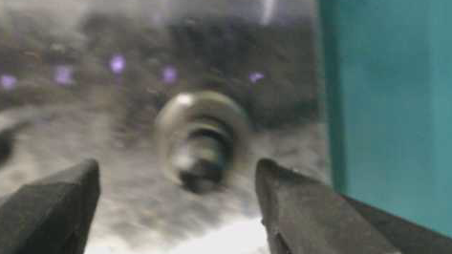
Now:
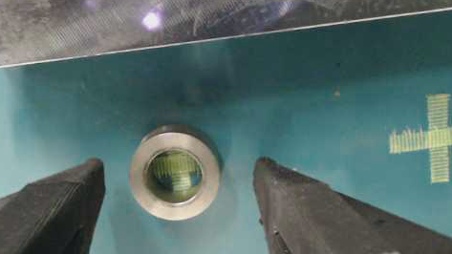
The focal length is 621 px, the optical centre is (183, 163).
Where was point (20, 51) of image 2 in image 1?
out of view
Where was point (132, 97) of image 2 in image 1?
out of view
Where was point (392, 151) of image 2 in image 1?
out of view
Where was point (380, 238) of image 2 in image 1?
on the gripper
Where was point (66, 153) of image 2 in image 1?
out of view
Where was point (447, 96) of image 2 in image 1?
out of view
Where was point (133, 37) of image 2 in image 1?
out of view
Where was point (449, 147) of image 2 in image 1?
out of view
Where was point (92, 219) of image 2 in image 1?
on the gripper
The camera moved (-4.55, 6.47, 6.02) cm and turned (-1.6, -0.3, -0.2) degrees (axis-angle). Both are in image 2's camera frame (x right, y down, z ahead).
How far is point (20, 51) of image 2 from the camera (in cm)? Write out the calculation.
In image 1: out of view, so can't triangulate
Depth ≈ 14.4 cm
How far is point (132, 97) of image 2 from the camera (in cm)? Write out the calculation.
In image 1: out of view, so can't triangulate
Depth ≈ 17.2 cm
